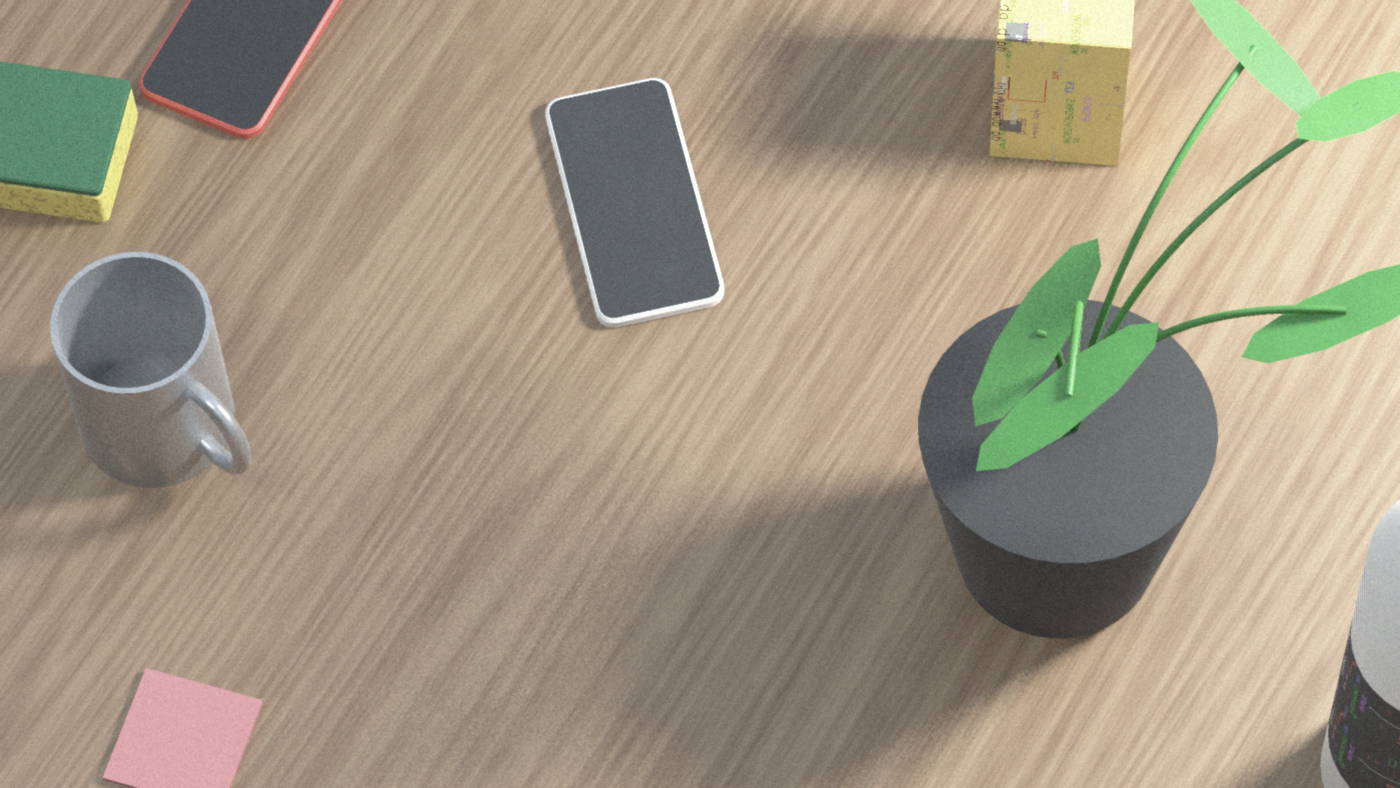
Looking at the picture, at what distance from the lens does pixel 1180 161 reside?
2.216 meters

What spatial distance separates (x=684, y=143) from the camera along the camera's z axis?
2.540 metres

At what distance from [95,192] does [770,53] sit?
376mm

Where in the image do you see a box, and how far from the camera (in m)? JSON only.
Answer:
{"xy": [1061, 79], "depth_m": 2.463}

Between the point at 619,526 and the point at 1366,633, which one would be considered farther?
the point at 619,526

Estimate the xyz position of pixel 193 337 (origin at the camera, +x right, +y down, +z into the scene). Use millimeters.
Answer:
(-265, -30, 2463)

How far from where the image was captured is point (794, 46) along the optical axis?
2.576 meters

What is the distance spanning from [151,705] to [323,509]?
140 millimetres

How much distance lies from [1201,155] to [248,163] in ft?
1.692

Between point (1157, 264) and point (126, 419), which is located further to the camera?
point (126, 419)

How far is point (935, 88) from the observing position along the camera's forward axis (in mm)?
2561

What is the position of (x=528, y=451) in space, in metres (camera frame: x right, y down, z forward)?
(-0.090, 0.030, 2.461)

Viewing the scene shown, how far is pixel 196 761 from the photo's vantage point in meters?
2.379

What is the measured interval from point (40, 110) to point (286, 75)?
13.6cm

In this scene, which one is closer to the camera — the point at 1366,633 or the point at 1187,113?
the point at 1366,633

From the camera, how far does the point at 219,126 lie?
2.554 meters

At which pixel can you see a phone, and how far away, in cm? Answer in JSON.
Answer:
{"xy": [634, 203], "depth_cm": 252.1}

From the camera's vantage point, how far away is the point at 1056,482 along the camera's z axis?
90.42 inches

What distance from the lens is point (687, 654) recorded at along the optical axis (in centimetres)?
240.4
